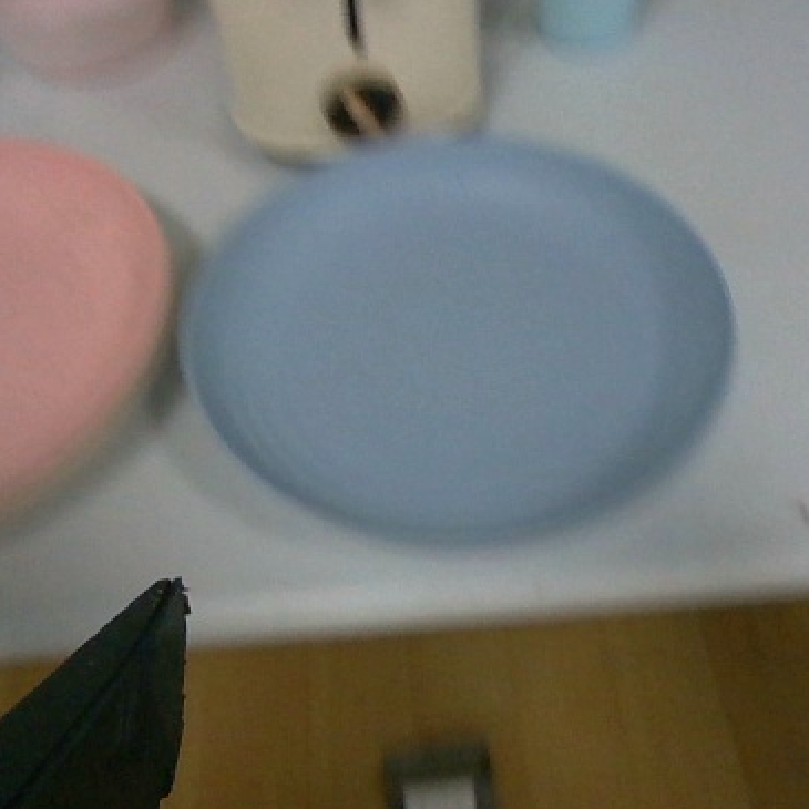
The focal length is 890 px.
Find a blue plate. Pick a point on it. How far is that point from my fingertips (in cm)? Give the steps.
Where the fingertips would meet: pixel (509, 585), depth ≈ 10.0 cm
Blue plate: pixel (462, 342), depth ≈ 41.4 cm
Forward = object depth - fingertip depth = 41.4 - 10.0 = 31.4 cm
Right of the fingertips ≈ 0.3 cm
Down from the fingertips ≈ -4.4 cm
Distance = √(forward² + right² + down²) = √(31.4² + 0.3² + (-4.4)²) = 31.7 cm
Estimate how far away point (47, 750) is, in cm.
7.2
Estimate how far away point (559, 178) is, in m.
0.448
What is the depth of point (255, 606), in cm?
32.7
